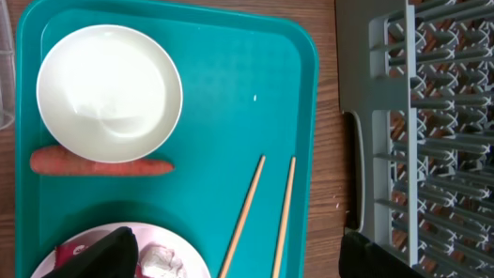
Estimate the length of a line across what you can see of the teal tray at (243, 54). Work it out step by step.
Real size ≈ 30.1 cm
Opposite edges: (16, 137), (310, 157)
Apparent size = √((310 - 16)² + (157 - 137)²) = 295 px
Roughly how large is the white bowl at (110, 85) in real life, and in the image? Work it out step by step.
Real size ≈ 11.7 cm
Opposite edges: (37, 93), (181, 93)
Apparent size = 181 - 37 = 144 px
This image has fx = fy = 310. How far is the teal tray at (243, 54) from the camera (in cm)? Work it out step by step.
Distance from the camera = focal length × real size / apparent size = 310 × 30.1 / 295 = 31.6 cm
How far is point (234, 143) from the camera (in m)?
0.346
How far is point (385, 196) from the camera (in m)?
0.338
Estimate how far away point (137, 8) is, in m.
0.300
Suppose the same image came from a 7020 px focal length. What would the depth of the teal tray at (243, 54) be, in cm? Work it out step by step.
Distance from the camera = focal length × real size / apparent size = 7020 × 30.1 / 295 = 716.3 cm
